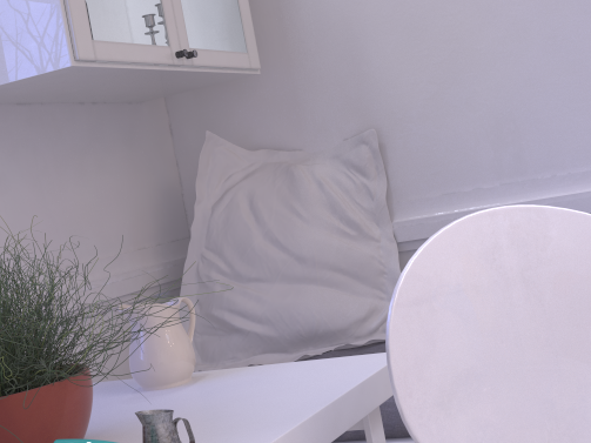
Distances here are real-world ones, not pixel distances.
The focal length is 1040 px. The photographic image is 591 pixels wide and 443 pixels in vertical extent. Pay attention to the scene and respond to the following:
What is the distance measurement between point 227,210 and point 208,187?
96 millimetres

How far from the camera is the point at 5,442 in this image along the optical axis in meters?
1.32

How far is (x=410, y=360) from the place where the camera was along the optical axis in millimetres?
1267

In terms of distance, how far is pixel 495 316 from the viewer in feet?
4.47

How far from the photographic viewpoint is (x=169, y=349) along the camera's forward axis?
1.79 metres

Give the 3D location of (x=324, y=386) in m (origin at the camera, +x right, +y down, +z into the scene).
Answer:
(0.04, 0.24, 1.56)

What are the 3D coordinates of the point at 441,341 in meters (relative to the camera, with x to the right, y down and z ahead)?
(0.18, 0.15, 1.31)

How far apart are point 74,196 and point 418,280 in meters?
1.52

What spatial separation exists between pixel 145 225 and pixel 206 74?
0.52 meters

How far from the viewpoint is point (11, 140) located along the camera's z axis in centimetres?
245

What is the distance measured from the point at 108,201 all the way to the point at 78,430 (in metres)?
1.43

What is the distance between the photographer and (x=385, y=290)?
2.76 metres

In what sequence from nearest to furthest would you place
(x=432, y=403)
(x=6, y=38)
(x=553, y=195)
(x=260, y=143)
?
(x=432, y=403) < (x=6, y=38) < (x=553, y=195) < (x=260, y=143)

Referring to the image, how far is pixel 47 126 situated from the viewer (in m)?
2.58

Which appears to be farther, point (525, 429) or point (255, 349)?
point (255, 349)

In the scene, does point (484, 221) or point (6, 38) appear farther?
point (6, 38)

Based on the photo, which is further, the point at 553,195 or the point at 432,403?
the point at 553,195

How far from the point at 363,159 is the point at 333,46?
0.32 meters

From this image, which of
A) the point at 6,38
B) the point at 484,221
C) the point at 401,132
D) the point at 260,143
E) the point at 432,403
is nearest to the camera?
the point at 432,403

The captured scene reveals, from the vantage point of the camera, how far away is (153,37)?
2335 mm

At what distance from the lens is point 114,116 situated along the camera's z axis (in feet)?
9.32

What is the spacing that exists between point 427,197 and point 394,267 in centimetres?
20

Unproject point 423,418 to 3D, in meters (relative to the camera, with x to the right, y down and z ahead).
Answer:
(0.15, 0.24, 1.26)
